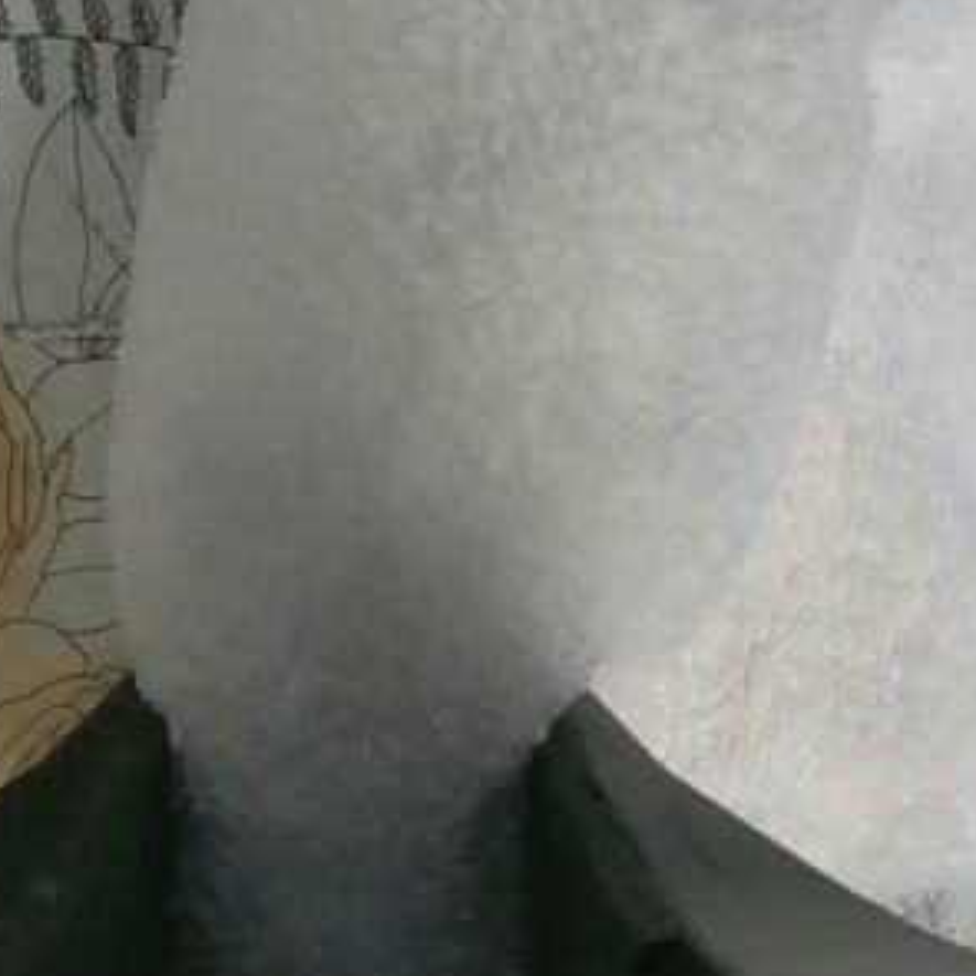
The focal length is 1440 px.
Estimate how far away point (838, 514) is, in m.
0.175
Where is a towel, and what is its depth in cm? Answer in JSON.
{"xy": [497, 190], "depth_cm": 10.7}
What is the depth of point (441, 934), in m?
0.118
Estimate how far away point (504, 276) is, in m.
0.108
